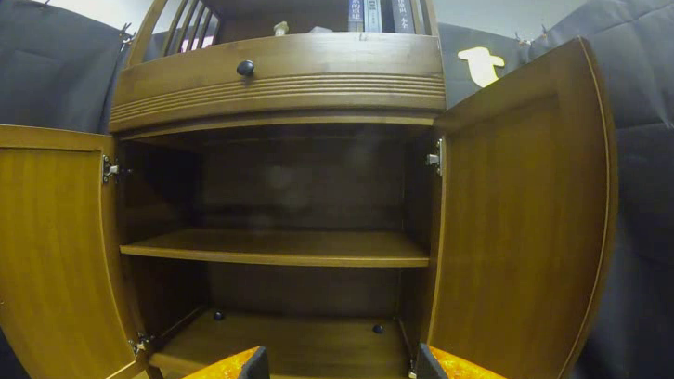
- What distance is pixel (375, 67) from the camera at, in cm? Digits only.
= 37.7
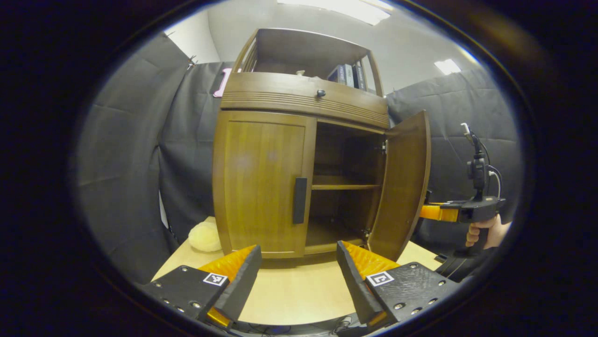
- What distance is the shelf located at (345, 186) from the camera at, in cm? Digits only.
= 51.0
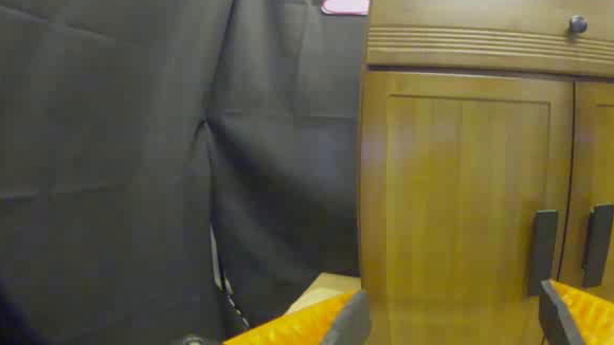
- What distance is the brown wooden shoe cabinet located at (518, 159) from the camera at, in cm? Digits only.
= 30.5
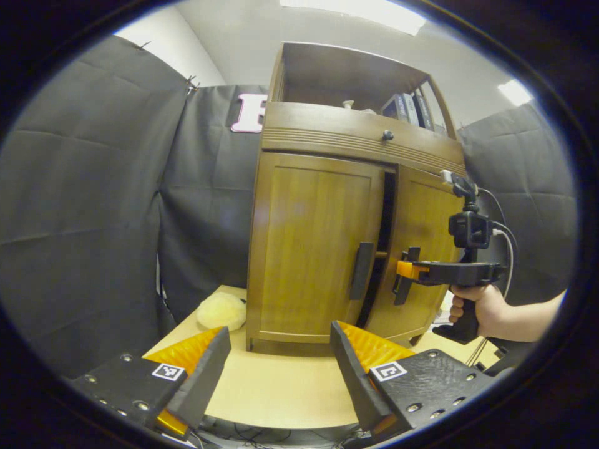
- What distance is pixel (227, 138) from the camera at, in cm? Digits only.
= 114.5
